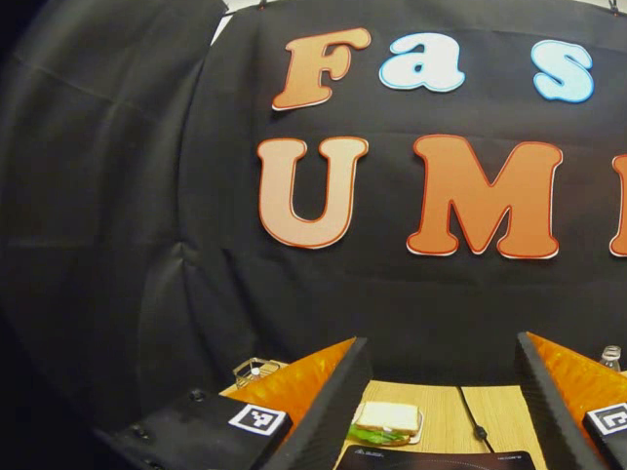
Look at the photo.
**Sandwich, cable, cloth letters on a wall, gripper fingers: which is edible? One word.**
Sandwich

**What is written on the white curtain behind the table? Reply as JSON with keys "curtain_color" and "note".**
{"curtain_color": "black", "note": "The curtain is black, not white; it has letters such as F, a, s, U and M on it."}

**Estimate the true distance between the point at [487, 115] and the point at [624, 368].**
About 82.1 centimeters apart.

**What's the difference between how far the point at [468, 63] is and how far the point at [610, 132] is from the camera?**
Just about 16.3 centimeters.

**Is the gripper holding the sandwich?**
No, the sandwich is lying on the table between the gripper's fingers.

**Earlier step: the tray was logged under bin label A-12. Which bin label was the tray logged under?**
The tray was logged under bin label A-12.

**depth of the sandwich @ [386, 420]**
Estimated at 45.5 centimeters.

